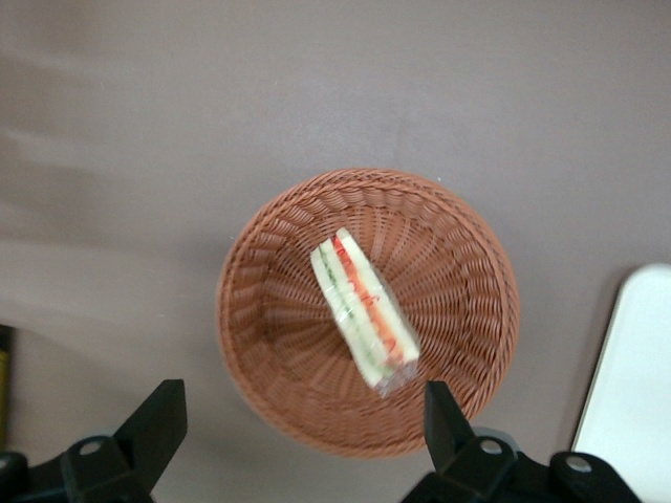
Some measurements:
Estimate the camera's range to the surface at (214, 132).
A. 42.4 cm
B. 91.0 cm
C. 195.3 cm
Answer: A. 42.4 cm
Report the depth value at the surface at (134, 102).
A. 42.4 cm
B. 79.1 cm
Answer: A. 42.4 cm
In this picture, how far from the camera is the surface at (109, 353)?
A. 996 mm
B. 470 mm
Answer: B. 470 mm
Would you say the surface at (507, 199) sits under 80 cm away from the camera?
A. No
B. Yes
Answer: B. Yes
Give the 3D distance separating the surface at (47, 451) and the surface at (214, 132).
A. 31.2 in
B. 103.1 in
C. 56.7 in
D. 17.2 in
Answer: D. 17.2 in
